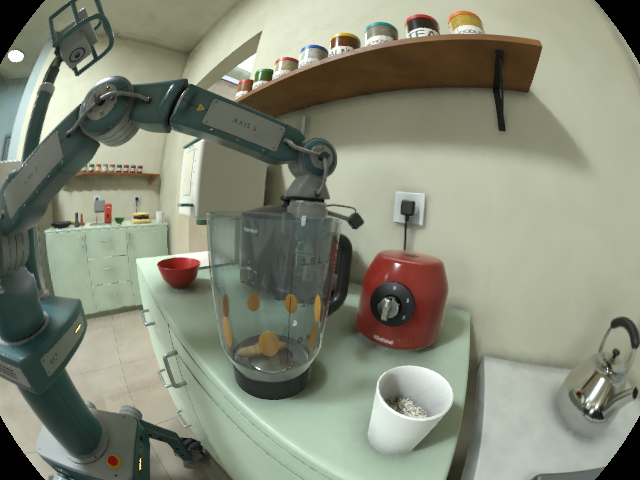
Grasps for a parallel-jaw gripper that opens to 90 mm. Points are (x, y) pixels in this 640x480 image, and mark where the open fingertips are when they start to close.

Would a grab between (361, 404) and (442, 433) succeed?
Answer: Yes

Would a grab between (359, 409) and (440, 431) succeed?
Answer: Yes

